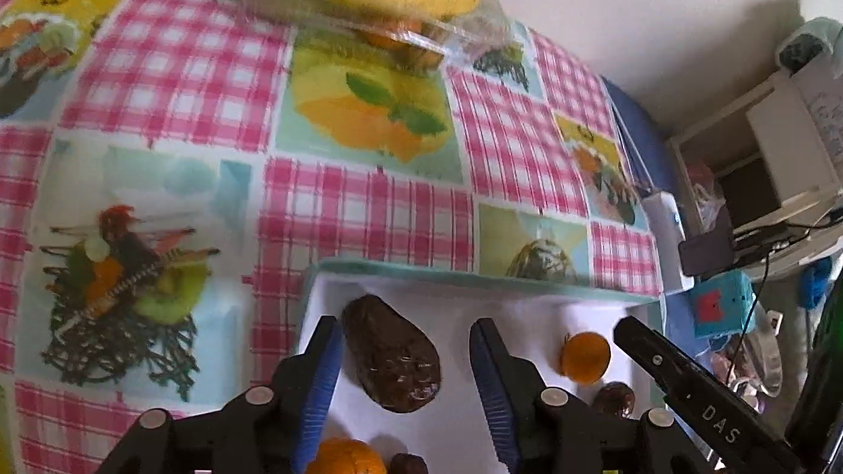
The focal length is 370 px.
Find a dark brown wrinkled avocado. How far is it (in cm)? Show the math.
Pixel: (397, 363)
Edges: (356, 364), (429, 340)
Apparent size = √((429 − 356)² + (364 − 340)²) = 77 px
True size ≈ 3.3 cm
Depth = focal length × true size ÷ apparent size = 370 × 3.3 ÷ 77 = 15.9 cm
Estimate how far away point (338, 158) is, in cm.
19.0
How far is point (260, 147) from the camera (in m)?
0.172
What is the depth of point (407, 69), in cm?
24.4
